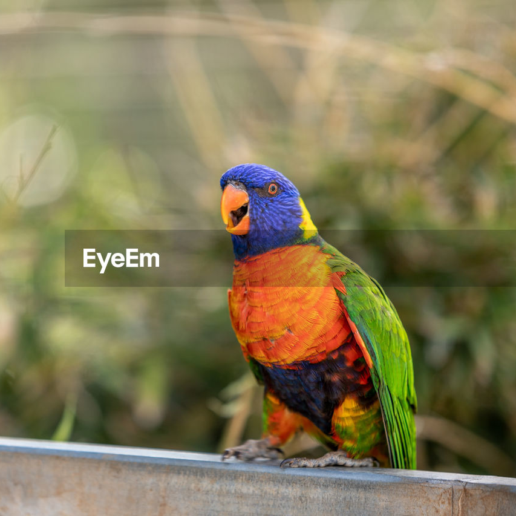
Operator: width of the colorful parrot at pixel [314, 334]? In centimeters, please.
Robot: Just about 8.2 cm.
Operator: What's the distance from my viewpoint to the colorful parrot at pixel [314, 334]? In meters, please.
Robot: Around 0.488 m.
